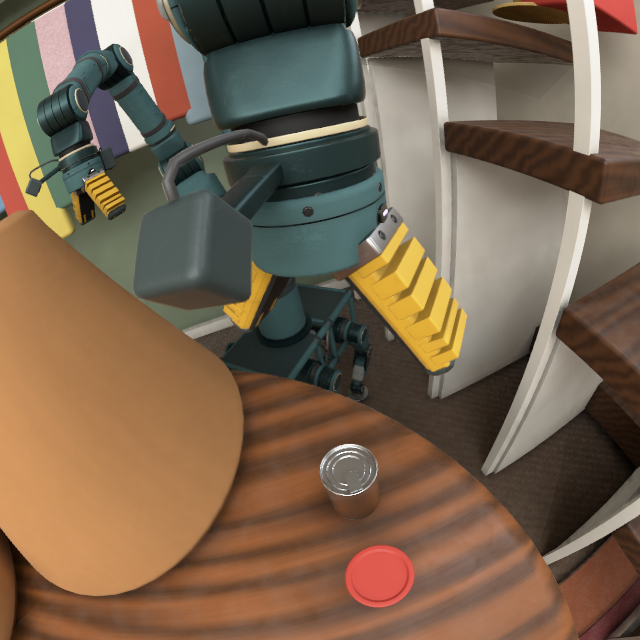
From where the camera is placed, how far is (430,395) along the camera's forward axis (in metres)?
1.348

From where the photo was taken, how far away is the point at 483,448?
3.634 ft

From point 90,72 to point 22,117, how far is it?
0.793 meters

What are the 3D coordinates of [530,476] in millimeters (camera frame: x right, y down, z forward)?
(796, 592, 957)

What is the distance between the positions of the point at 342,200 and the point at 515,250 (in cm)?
111.2

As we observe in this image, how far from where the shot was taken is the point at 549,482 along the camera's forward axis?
2.987 ft

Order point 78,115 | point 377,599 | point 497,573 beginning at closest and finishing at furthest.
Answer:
point 377,599, point 497,573, point 78,115

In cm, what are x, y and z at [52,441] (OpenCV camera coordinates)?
(-27.1, 12.3, 23.6)

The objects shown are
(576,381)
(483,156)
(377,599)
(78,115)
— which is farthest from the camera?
(576,381)

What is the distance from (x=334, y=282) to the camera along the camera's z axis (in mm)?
2100

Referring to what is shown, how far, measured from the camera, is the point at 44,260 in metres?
0.270

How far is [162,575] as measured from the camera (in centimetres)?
30.4

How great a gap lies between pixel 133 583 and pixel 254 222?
45.2cm

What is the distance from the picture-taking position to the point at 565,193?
90.8 cm

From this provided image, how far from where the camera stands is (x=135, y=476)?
294 millimetres

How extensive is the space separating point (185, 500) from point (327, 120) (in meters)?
0.406

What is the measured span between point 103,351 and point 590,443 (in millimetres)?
1589

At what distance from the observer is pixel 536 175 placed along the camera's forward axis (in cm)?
47.4

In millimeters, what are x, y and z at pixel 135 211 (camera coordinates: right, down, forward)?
(-990, -582, 1493)

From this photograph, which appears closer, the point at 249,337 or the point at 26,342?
the point at 26,342

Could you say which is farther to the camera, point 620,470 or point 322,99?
point 620,470

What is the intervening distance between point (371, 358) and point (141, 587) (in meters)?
1.427

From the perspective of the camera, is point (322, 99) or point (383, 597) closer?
point (322, 99)
